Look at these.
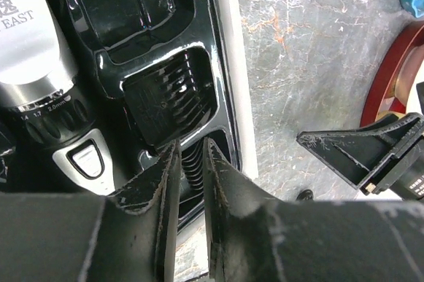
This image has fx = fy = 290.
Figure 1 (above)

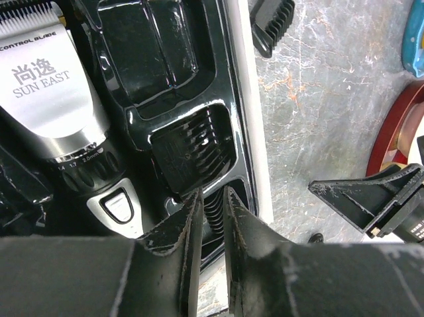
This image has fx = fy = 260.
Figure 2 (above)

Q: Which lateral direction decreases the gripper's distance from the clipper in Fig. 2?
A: left
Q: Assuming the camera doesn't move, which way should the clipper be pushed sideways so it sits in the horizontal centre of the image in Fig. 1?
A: right
